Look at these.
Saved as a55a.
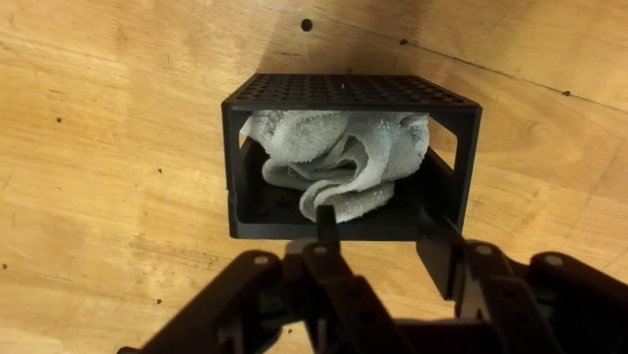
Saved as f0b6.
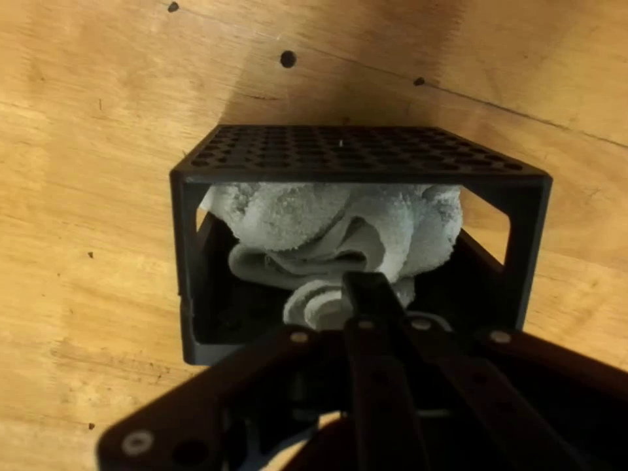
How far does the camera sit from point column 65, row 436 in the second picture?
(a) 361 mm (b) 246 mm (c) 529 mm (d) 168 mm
a
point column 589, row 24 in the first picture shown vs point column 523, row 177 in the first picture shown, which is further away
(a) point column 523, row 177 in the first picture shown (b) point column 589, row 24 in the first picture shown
a
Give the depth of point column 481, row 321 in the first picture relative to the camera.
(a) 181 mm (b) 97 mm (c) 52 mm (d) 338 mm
b
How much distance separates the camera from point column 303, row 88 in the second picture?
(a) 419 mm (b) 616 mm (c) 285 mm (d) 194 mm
c
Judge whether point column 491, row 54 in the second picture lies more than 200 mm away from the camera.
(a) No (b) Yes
b
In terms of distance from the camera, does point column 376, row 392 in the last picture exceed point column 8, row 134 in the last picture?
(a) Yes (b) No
b
